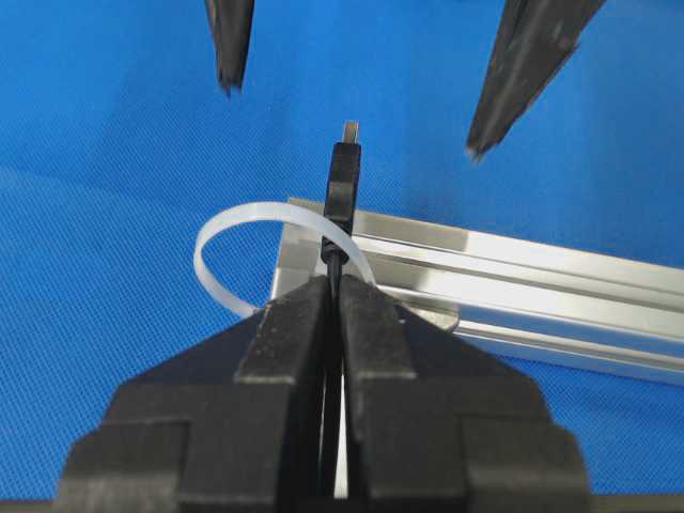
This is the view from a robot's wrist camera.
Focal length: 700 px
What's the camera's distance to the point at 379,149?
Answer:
~27.7 centimeters
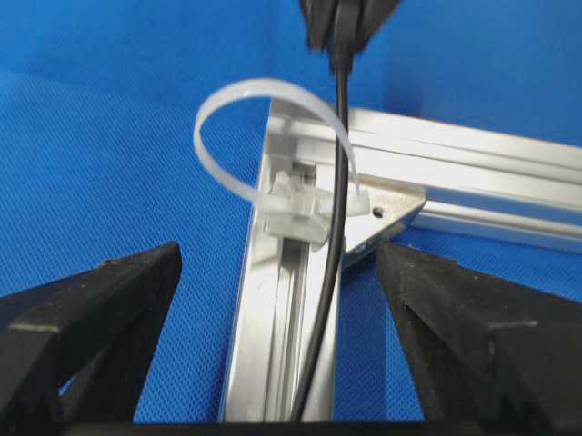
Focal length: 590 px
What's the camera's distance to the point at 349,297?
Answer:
~20.4 centimeters
